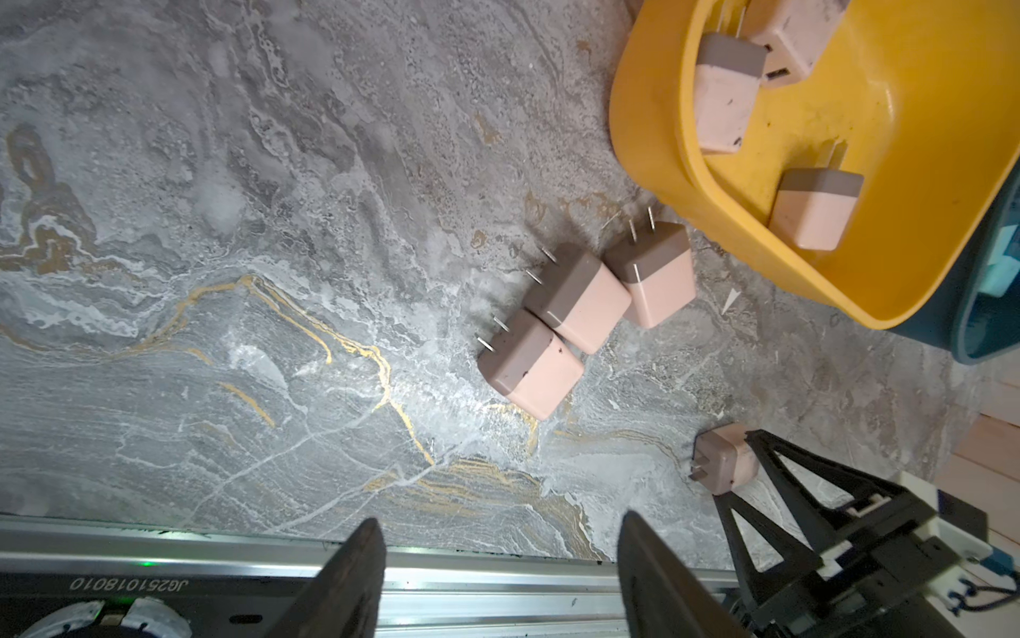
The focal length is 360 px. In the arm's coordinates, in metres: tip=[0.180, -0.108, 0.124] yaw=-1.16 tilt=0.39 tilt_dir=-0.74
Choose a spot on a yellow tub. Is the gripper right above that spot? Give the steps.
Yellow tub: at (911, 87)
Going straight down, the gripper lands at: (429, 363)
Error right in the picture ≈ 0.321 m
Error up in the picture ≈ 0.143 m
Picture right, in the arm's axes = (cos(yaw), sin(yaw)) = (cos(-1.16), sin(-1.16)) = (0.399, -0.917)
Picture up, in the arm's axes = (-sin(yaw), cos(yaw)) = (0.917, 0.399)
Move = error right × picture right + error up × picture up = 0.321 × (0.399, -0.917) + 0.143 × (0.917, 0.399) = (0.259, -0.237) m
New position = tip + move = (0.180, -0.108) + (0.259, -0.237) = (0.439, -0.345) m
Length of the move = √(0.259² + (-0.237)²) = 0.351 m
Lined up (within 0.02 m)? 0.351 ≥ 0.02, so no
